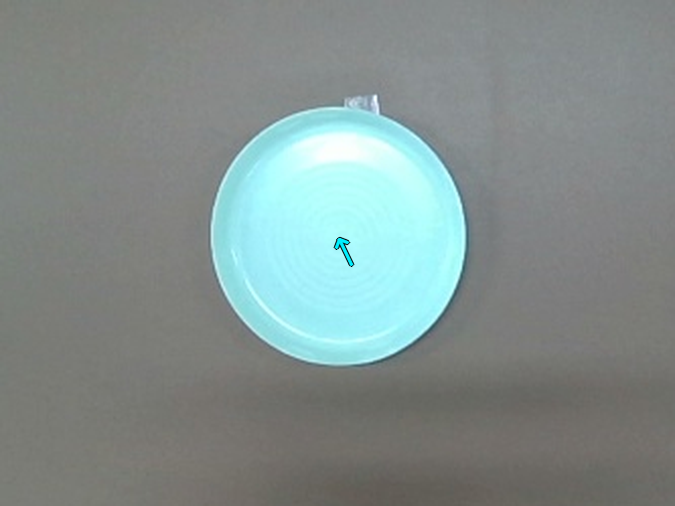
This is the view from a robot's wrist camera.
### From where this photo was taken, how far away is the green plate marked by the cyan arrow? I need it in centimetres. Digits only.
58.2

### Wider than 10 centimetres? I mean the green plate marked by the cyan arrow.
yep

